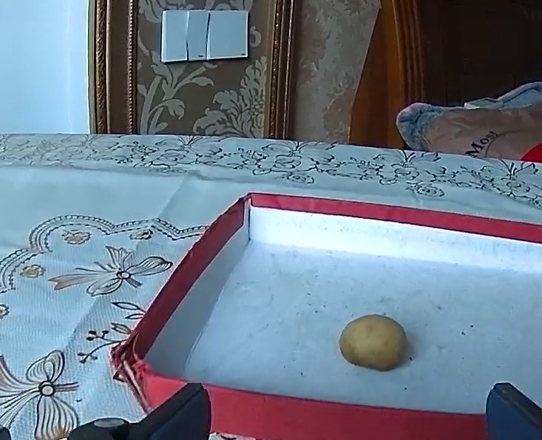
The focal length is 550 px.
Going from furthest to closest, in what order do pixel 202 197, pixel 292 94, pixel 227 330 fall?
pixel 292 94
pixel 202 197
pixel 227 330

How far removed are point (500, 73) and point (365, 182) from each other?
1.151 meters

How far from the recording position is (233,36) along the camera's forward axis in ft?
3.231

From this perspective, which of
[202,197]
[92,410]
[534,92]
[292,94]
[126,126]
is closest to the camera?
[92,410]

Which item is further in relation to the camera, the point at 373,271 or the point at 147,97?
the point at 147,97

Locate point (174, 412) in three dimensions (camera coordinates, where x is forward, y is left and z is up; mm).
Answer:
(120, 23, -43)

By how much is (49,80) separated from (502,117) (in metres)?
0.965

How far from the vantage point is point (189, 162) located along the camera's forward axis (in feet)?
1.821

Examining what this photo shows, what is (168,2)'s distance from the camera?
2.906ft

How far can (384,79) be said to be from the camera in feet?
3.954

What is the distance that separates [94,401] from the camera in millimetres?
232

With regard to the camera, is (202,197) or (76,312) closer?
(76,312)

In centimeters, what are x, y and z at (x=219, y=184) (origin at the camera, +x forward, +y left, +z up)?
(48.5, 4.5, 3.1)

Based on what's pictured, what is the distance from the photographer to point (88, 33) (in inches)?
32.24

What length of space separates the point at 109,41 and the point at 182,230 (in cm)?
56.0

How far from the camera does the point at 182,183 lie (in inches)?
19.13

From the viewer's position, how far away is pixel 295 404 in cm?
19.3

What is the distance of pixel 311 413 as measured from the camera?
195mm

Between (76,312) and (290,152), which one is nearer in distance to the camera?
(76,312)

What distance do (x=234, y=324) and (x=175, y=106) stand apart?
0.736 meters

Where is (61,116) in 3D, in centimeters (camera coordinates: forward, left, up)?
(87.1, 35.3, 17.4)

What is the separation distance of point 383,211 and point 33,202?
0.952 feet

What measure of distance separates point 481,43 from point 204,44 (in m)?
0.814
